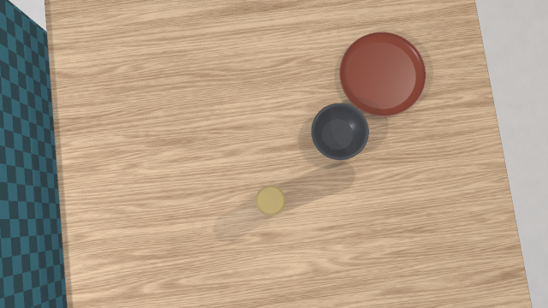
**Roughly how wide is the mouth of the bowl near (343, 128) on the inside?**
4 inches

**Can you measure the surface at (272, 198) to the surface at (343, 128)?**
10 inches

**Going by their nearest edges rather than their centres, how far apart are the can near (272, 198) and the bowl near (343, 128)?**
4 inches

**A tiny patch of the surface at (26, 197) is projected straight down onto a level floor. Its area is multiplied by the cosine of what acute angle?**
90°

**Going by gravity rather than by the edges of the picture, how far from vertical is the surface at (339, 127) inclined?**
90°

